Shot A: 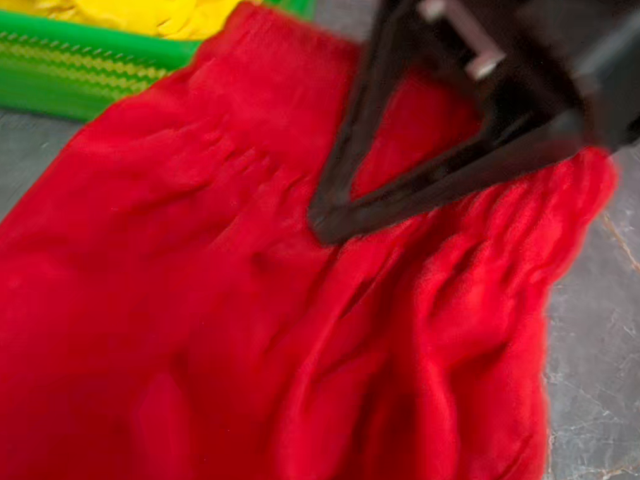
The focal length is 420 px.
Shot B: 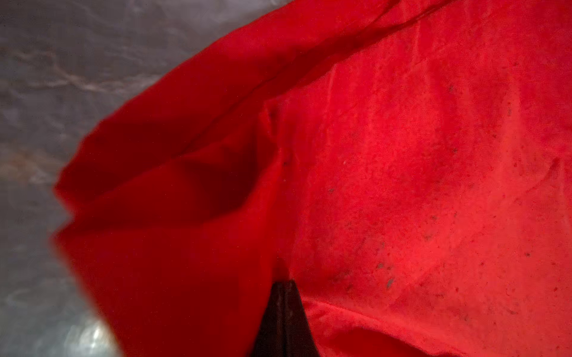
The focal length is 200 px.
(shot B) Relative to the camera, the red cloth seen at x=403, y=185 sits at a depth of 11 cm.
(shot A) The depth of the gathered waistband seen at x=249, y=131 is 15 cm.
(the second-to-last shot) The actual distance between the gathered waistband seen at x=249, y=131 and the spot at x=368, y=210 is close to 5 cm.
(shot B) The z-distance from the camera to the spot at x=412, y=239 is 11 cm.
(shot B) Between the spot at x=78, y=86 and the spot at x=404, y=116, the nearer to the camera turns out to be the spot at x=78, y=86.
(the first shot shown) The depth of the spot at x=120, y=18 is 36 cm.
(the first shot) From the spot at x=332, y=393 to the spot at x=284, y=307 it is 3 cm.
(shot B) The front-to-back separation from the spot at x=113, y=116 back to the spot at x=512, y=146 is 5 cm.
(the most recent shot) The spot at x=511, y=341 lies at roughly 13 cm from the camera.
